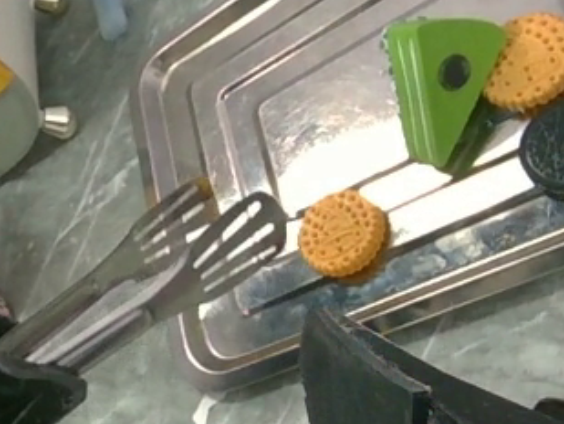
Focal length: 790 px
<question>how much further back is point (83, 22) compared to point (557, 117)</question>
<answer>About 23.7 centimetres</answer>
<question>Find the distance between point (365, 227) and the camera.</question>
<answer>About 43.4 centimetres</answer>
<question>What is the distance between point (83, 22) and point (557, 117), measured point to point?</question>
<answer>About 38.9 centimetres</answer>
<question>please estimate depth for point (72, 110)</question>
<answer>About 61.3 centimetres</answer>
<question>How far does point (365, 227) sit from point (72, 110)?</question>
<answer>About 28.8 centimetres</answer>
